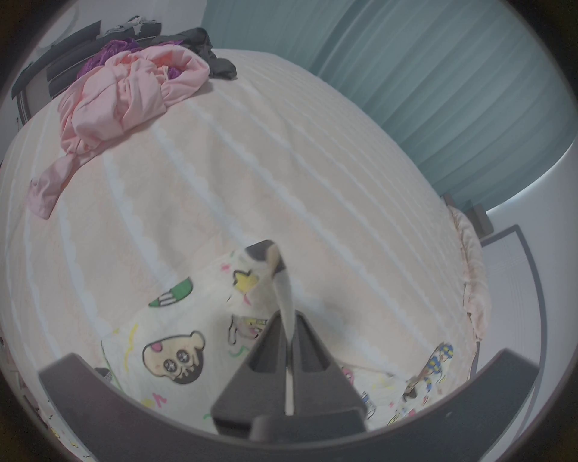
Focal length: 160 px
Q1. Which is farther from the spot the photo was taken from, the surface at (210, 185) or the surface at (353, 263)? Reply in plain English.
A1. The surface at (353, 263), I'd say.

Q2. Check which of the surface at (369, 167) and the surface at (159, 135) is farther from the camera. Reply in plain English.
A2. The surface at (369, 167) is the farther one.

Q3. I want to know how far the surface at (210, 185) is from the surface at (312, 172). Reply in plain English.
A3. Estimated: 14.3 centimeters.

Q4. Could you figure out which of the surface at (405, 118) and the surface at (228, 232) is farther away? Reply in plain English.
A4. The surface at (405, 118) is farther.

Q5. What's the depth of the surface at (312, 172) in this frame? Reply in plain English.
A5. That's 22.1 centimeters.

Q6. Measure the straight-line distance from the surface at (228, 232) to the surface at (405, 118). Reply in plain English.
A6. Around 131.7 centimeters, point to point.

